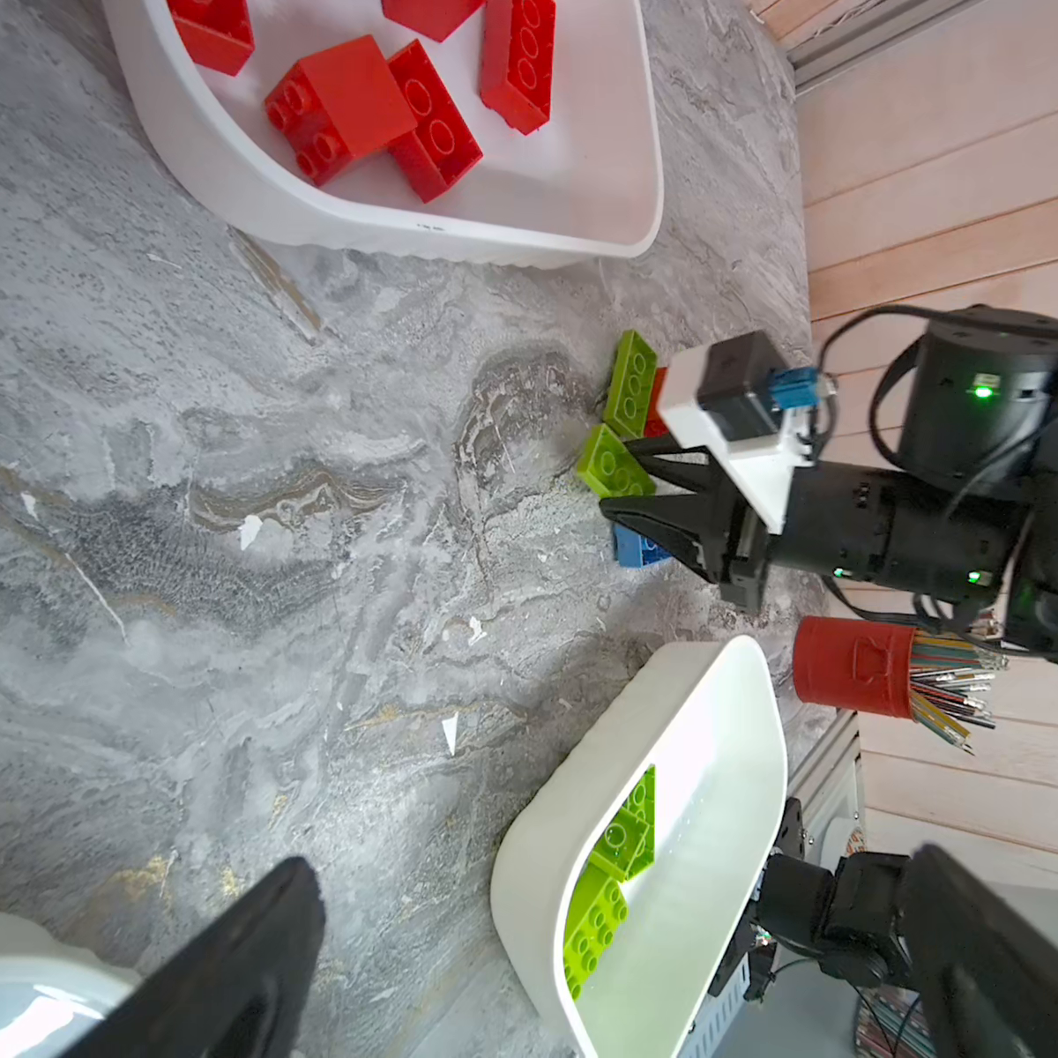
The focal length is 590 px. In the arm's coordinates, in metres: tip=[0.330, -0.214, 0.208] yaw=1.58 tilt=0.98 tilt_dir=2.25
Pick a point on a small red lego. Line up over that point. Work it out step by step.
Small red lego: pixel (517, 46)
Going straight down, the gripper lands at: (199, 724)
Gap right in the picture ≈ 0.116 m
Gap up in the picture ≈ 0.308 m
Picture right, in the arm's axes = (cos(yaw), sin(yaw)) = (cos(1.58), sin(1.58)) = (-0.009, 1.000)
Picture up, in the arm's axes = (-sin(yaw), cos(yaw)) = (-1.000, -0.009)
Move = gap right · picture right + gap up · picture up = 0.116 · (-0.009, 1.000) + 0.308 · (-1.000, -0.009) = (-0.309, 0.113) m
Goal = tip + move = (0.330, -0.214) + (-0.309, 0.113) = (0.021, -0.101) m
Distance to move = √((-0.309)² + 0.113²) = 0.329 m
Already lined up (within 0.02 m)? 0.329 ≥ 0.02, so no
